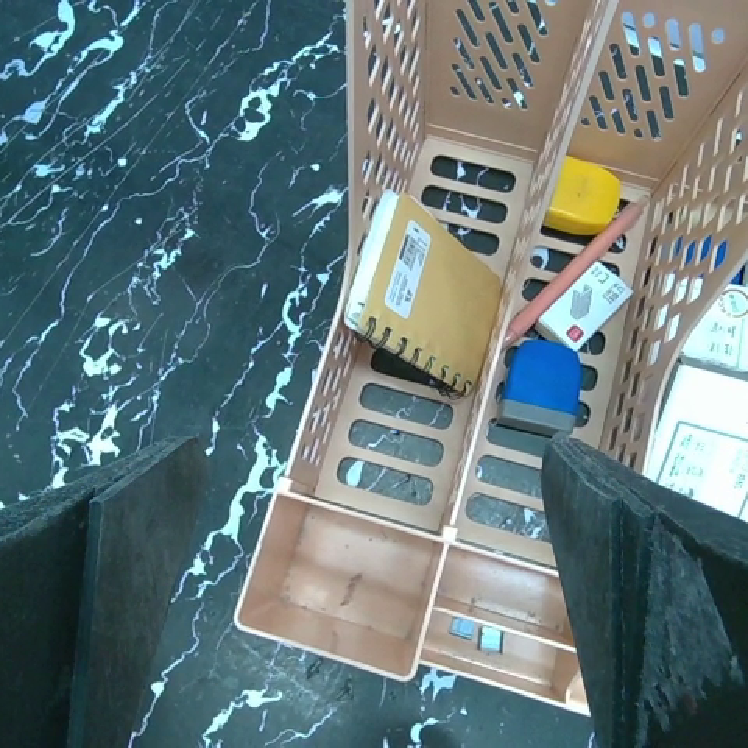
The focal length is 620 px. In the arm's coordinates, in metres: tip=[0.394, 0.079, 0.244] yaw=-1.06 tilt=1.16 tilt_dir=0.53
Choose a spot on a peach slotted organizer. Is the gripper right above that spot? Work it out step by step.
Peach slotted organizer: at (744, 116)
Where the gripper would land: (394, 511)
Offset right in the picture: about 0.164 m
Offset up in the picture: about 0.165 m
Picture right, in the arm's axes = (cos(yaw), sin(yaw)) = (cos(-1.06), sin(-1.06)) = (0.489, -0.872)
Picture up, in the arm's axes = (-sin(yaw), cos(yaw)) = (0.872, 0.489)
Move = offset right * picture right + offset up * picture up = 0.164 * (0.489, -0.872) + 0.165 * (0.872, 0.489) = (0.224, -0.062) m
New position = tip + move = (0.394, 0.079) + (0.224, -0.062) = (0.618, 0.017) m
Length of the move = sqrt(0.224^2 + (-0.062)^2) = 0.232 m
Lined up (within 0.02 m)? 0.232 >= 0.02, so no
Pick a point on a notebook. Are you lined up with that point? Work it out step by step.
Notebook: at (424, 296)
Where the gripper would land: (394, 511)
Offset right in the picture: about 0.018 m
Offset up in the picture: about 0.110 m
Picture right, in the arm's axes = (cos(yaw), sin(yaw)) = (cos(-1.06), sin(-1.06)) = (0.489, -0.872)
Picture up, in the arm's axes = (-sin(yaw), cos(yaw)) = (0.872, 0.489)
Move = offset right * picture right + offset up * picture up = 0.018 * (0.489, -0.872) + 0.110 * (0.872, 0.489) = (0.105, 0.038) m
New position = tip + move = (0.394, 0.079) + (0.105, 0.038) = (0.499, 0.117) m
Length of the move = sqrt(0.105^2 + 0.038^2) = 0.112 m
Lined up (within 0.02 m)? 0.112 >= 0.02, so no
